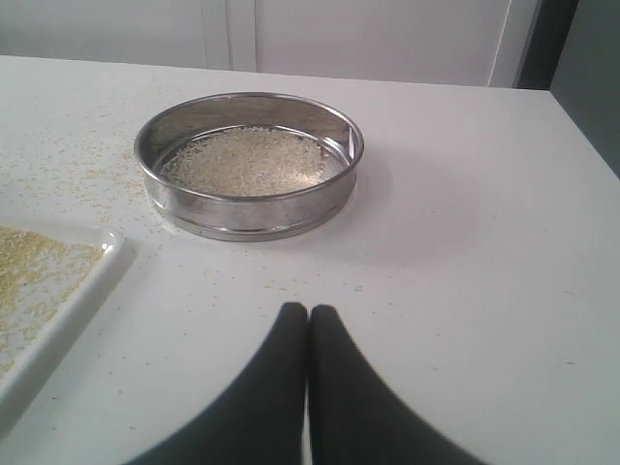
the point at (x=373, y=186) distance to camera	46.6 cm.
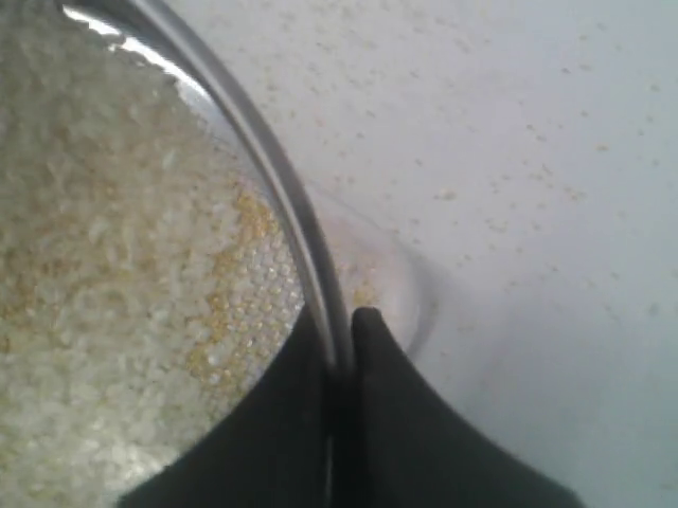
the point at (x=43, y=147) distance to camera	13.2 cm.
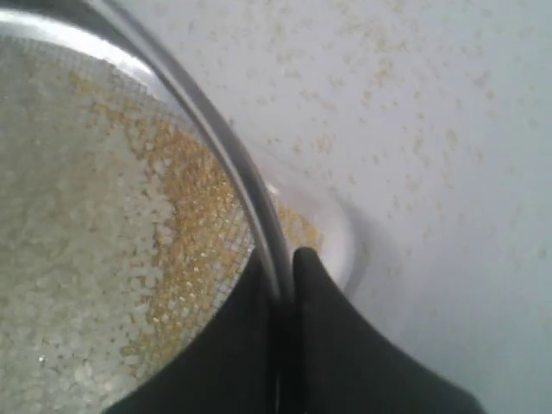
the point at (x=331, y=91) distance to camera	22.2 cm.
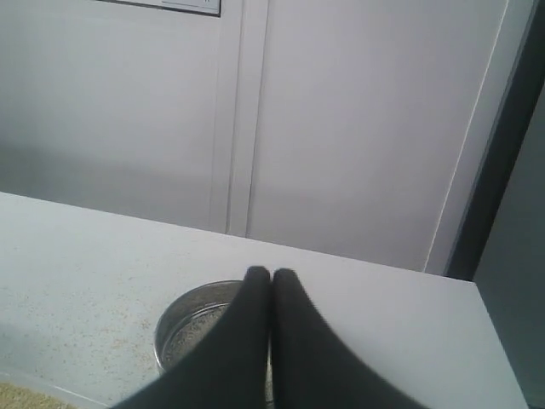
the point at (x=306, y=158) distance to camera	109.0 cm.
